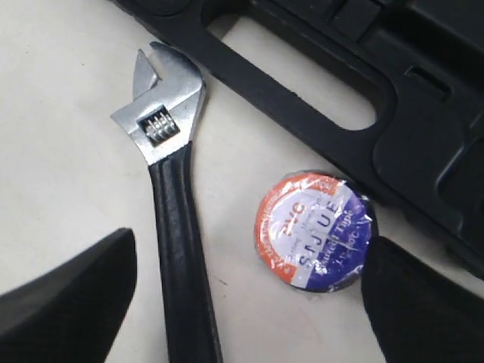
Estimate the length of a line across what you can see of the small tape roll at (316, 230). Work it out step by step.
True size ≈ 5.0 cm
Edges: (291, 284), (335, 178)
Apparent size = √((335 − 291)² + (284 − 178)²) = 115 px
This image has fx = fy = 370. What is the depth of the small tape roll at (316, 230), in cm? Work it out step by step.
Distance = focal length × true size / apparent size = 370 × 5.0 / 115 = 16.1 cm
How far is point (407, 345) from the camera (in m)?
0.082
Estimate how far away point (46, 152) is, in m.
0.200
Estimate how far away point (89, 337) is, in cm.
7.8
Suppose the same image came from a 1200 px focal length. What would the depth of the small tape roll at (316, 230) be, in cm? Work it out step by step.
Distance = focal length × true size / apparent size = 1200 × 5.0 / 115 = 52.2 cm
